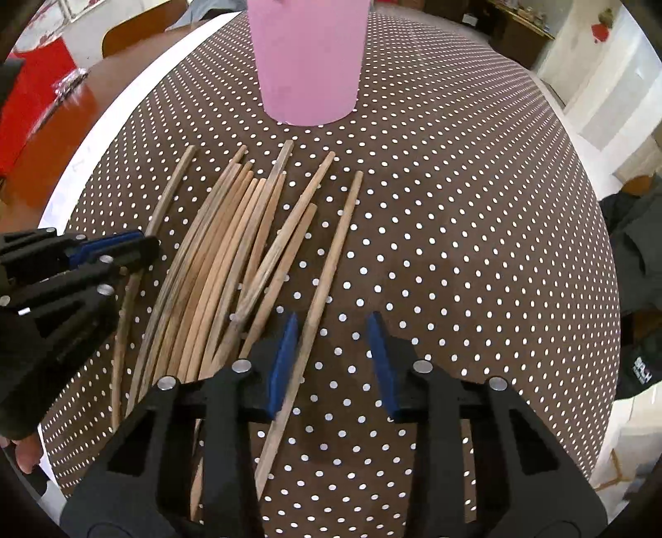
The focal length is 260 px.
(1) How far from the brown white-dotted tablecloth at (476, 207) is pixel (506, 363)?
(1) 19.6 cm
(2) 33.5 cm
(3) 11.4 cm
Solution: 3
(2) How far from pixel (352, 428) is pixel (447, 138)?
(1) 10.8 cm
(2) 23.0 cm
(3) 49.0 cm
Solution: 2
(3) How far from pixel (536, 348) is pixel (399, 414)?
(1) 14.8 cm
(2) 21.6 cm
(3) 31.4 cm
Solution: 1
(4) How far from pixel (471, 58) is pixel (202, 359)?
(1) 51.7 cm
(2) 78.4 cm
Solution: 1
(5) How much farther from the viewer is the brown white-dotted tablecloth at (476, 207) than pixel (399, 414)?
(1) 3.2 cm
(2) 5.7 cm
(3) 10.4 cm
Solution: 3
